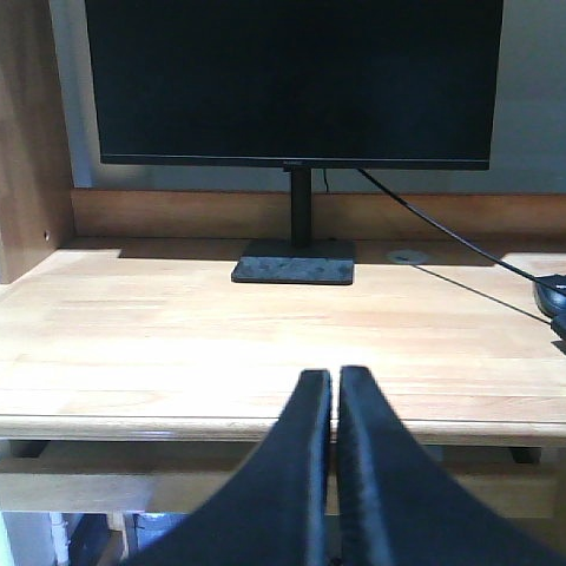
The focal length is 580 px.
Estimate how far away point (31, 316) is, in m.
0.703
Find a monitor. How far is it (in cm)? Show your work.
Position in the image: (293, 83)
Opposite edges: (99, 142), (491, 142)
Size in pixels = 491 - 99 = 392 px
Actual size: about 55.1 cm
Distance from the camera = focal length * actual size / size in pixels = 580 * 55.1 / 392 = 81.5 cm
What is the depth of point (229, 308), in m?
0.735
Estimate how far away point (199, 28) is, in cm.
77.8
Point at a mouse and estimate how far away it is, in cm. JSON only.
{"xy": [559, 293], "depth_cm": 72.0}
